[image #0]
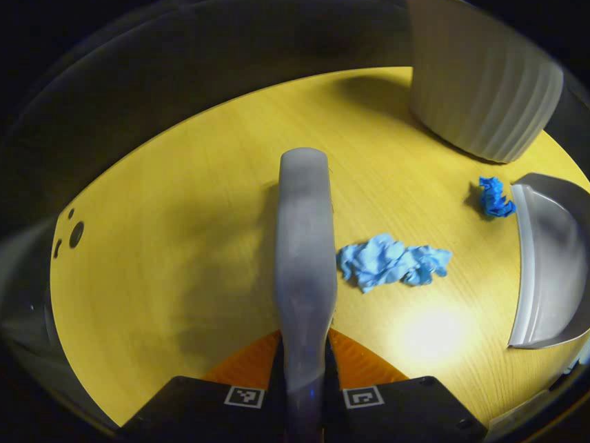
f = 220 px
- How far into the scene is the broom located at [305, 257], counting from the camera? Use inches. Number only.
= 4.9
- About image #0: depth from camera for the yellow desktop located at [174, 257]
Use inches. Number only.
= 7.4
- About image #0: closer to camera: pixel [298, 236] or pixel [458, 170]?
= pixel [298, 236]
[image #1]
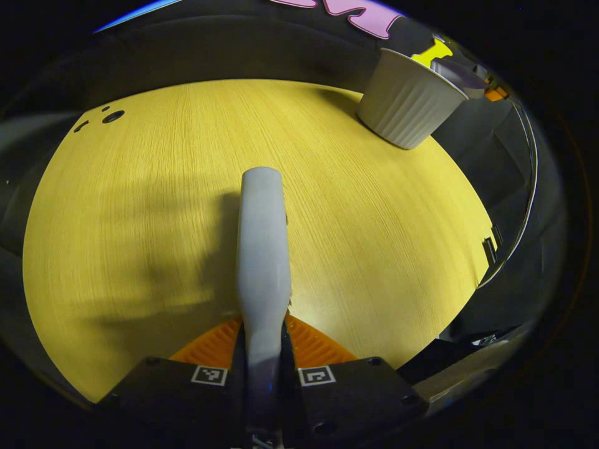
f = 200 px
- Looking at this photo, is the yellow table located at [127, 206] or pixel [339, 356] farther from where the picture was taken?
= yellow table located at [127, 206]
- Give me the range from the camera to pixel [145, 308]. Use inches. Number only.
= 5.1
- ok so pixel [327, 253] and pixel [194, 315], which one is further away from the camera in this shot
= pixel [327, 253]
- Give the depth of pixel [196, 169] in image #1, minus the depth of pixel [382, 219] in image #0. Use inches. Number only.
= 1.2
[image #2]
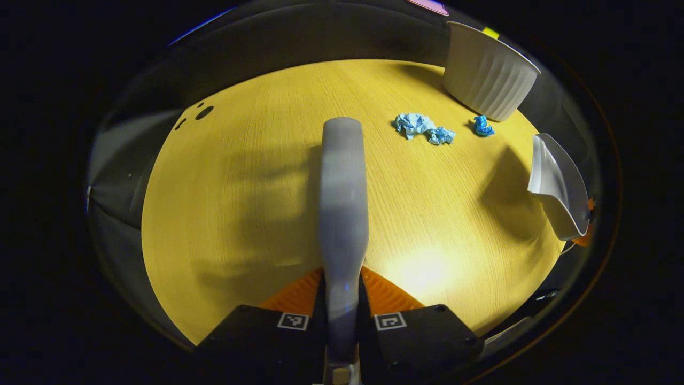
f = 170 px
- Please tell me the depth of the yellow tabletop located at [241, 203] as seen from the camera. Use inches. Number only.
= 6.8
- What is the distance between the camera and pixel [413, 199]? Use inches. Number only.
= 6.6
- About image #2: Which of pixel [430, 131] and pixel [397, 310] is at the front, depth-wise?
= pixel [397, 310]
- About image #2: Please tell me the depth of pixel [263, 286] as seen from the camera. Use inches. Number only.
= 5.4
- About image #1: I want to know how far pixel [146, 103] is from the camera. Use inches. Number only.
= 9.7
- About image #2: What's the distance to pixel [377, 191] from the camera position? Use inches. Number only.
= 6.8
